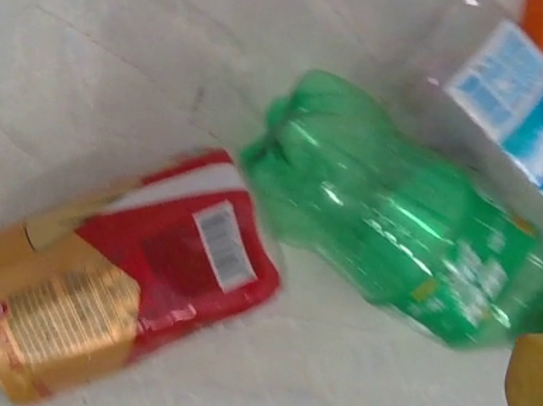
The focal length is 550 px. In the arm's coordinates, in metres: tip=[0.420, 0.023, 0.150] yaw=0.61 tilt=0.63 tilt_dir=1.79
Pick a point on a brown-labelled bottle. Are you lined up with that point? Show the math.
Brown-labelled bottle: at (121, 290)
Going straight down, the gripper lands at: (162, 308)
Gap right in the image ~ -0.012 m
Gap up in the image ~ 0.006 m
Image right, in the arm's axes = (cos(yaw), sin(yaw)) = (cos(0.61), sin(0.61)) = (0.820, 0.573)
Image up, in the arm's axes = (-sin(yaw), cos(yaw)) = (-0.573, 0.820)
Move = gap right * image right + gap up * image up = -0.012 * (0.820, 0.573) + 0.006 * (-0.573, 0.820) = (-0.013, -0.002) m
Target = tip + move = (0.420, 0.023) + (-0.013, -0.002) = (0.407, 0.021) m
Length of the move = sqrt((-0.013)**2 + (-0.002)**2) = 0.013 m
Lined up (within 0.02 m)? 0.013 < 0.02, so yes
